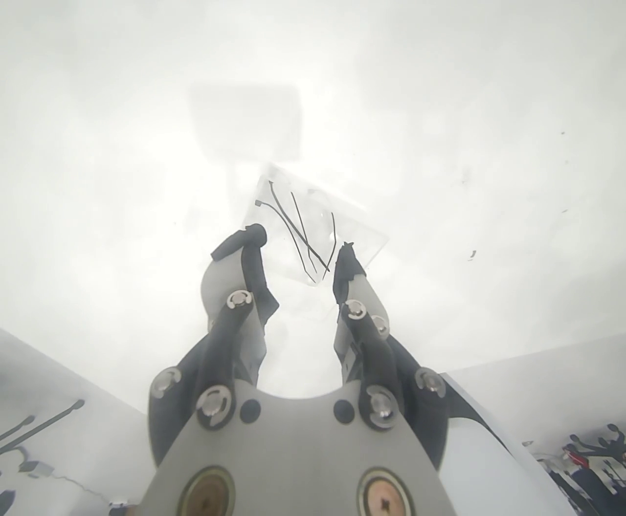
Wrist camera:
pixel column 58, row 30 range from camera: 12.0 cm
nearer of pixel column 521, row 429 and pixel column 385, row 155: pixel column 385, row 155
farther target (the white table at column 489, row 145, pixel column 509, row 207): pixel column 509, row 207
